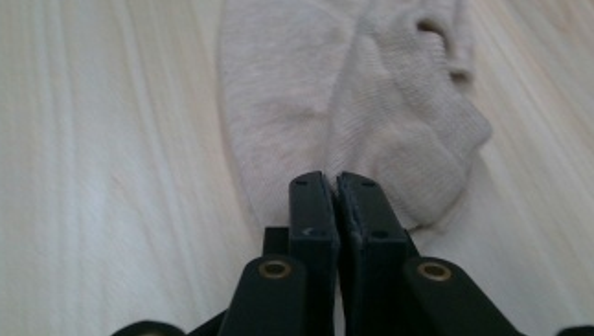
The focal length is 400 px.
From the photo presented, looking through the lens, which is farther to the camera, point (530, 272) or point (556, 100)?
point (556, 100)

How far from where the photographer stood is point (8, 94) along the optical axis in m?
0.130

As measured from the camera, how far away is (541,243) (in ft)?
0.389

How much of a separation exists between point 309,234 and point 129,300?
0.063 metres

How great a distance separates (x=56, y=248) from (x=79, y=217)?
0.011 m

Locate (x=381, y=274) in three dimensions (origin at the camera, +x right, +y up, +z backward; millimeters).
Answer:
(15, -19, -71)

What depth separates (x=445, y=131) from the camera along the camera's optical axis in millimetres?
116

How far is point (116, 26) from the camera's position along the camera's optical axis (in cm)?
14.2

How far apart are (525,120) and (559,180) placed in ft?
0.074

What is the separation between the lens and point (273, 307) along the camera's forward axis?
0.192 feet

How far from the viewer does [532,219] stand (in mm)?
121

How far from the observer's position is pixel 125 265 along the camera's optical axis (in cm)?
11.1

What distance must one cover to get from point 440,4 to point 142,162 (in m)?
0.116

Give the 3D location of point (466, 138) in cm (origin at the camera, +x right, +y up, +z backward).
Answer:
(4.8, 0.8, -11.4)

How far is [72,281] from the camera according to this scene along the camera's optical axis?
0.109 meters

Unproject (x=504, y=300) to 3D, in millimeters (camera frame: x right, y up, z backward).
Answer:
(58, -37, -112)

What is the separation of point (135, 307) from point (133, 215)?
0.026 meters

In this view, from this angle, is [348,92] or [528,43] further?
[528,43]

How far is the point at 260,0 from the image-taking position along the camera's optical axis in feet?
0.466
